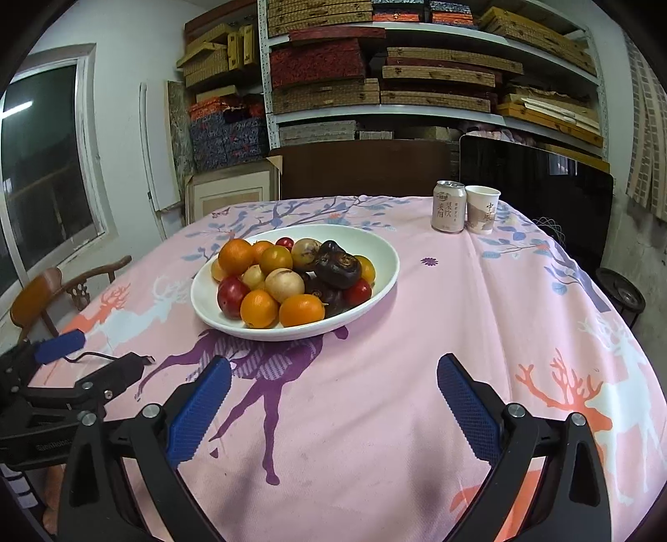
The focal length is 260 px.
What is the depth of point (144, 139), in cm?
94.6
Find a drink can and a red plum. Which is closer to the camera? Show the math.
Drink can: pixel (448, 207), depth ~ 41.4 cm
Red plum: pixel (233, 291), depth ~ 25.2 cm
Depths: 25.2 < 41.4
Closer to the camera: red plum
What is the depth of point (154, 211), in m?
1.165
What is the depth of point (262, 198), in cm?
122.9
